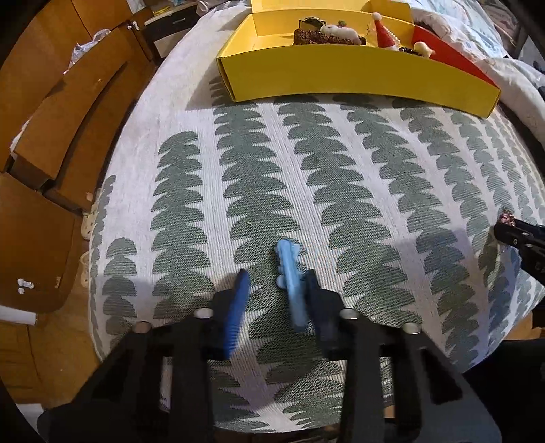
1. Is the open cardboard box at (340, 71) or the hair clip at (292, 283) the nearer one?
the hair clip
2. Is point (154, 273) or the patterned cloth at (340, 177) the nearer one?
point (154, 273)
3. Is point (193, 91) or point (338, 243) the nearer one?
point (338, 243)
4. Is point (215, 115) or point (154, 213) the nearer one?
point (154, 213)
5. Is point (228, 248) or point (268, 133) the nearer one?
point (228, 248)
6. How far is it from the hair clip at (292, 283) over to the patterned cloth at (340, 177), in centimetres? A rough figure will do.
9 centimetres
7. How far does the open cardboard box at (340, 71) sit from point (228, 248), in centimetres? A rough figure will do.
18 centimetres
